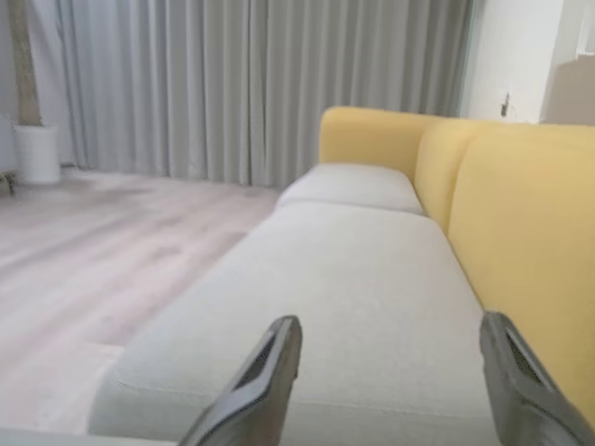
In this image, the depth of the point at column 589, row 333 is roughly 45 cm.
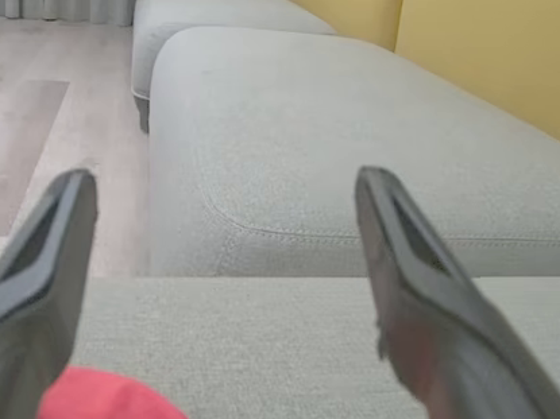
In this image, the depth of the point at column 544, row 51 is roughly 109 cm.
